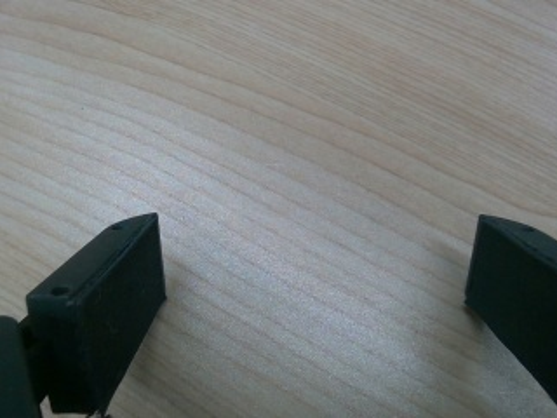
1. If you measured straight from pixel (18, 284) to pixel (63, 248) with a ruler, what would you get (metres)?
~0.015 metres
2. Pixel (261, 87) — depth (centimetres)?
~13.2 centimetres
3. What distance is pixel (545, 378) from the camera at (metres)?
~0.068 metres
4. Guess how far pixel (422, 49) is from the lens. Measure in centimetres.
~13.8 centimetres
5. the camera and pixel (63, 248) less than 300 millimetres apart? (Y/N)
Y
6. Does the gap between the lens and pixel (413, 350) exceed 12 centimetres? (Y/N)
N
